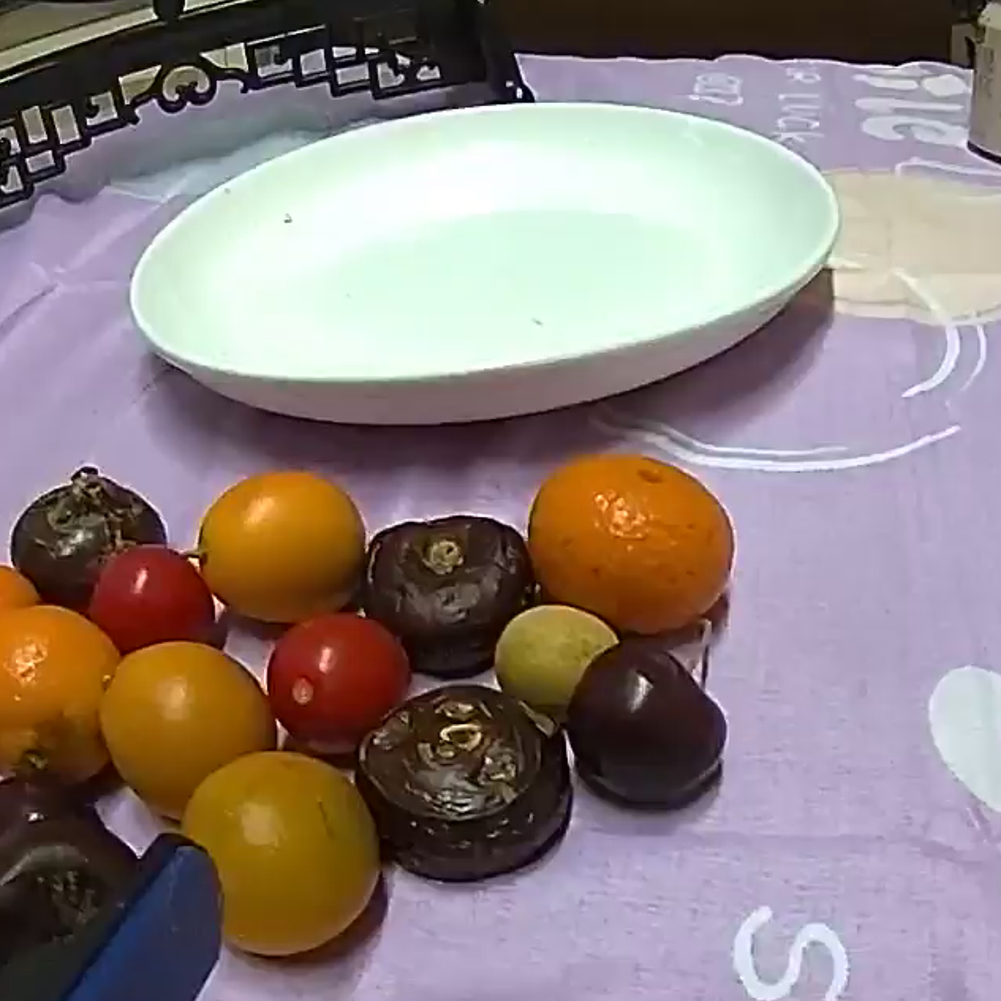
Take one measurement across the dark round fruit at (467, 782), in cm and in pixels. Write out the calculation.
Actual size ≈ 3.8 cm
Opposite edges: (431, 690), (504, 872)
Apparent size = √((504 − 431)² + (872 − 690)²) = 196 px
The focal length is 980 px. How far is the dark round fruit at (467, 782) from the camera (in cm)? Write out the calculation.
Depth = focal length × actual size / apparent size = 980 × 3.8 / 196 = 19.0 cm
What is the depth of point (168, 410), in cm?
30.4
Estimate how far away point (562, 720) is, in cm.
19.4
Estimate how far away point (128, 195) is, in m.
0.496
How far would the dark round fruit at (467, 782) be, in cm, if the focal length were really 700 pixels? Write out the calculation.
Depth = focal length × actual size / apparent size = 700 × 3.8 / 196 = 13.6 cm
